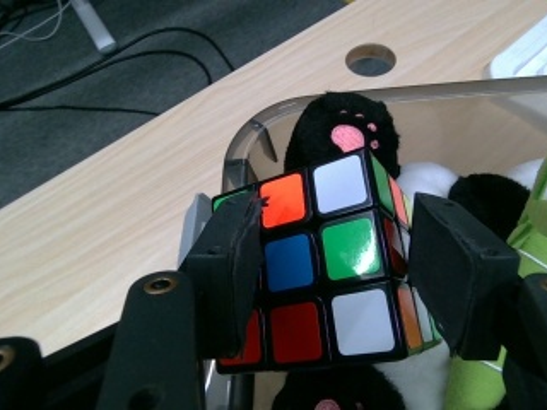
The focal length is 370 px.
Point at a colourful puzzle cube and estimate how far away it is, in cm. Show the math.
Position in the image: (334, 316)
Opposite edges: (310, 167), (329, 364)
Apparent size = sqrt((329 - 310)^2 + (364 - 167)^2) = 198 px
Real size: about 5.6 cm
Depth = focal length * real size / apparent size = 370 * 5.6 / 198 = 10.5 cm
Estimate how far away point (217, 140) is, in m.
0.335
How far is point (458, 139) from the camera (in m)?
0.183
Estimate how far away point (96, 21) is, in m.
1.475
